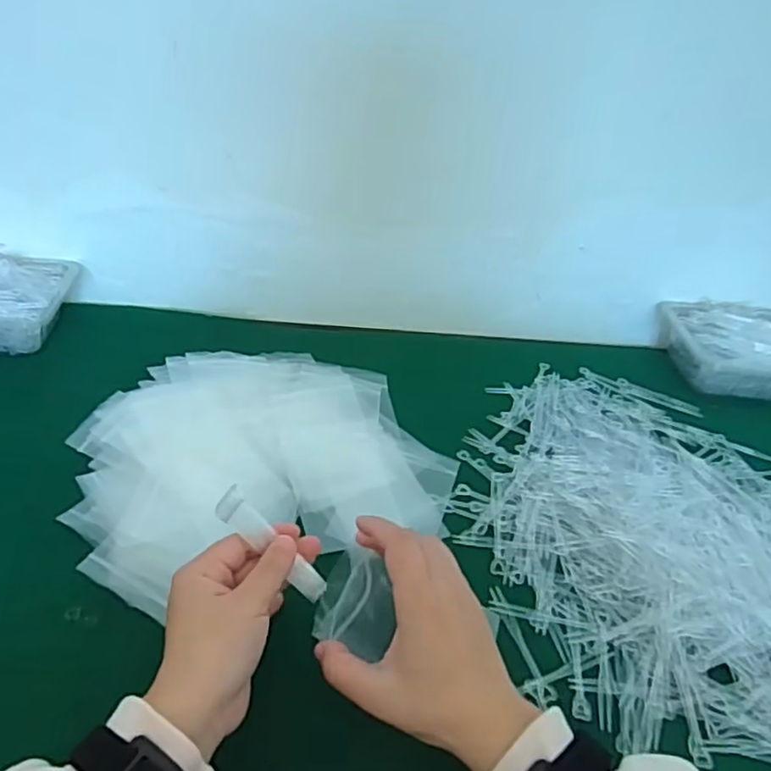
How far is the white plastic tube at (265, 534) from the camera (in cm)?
41.5
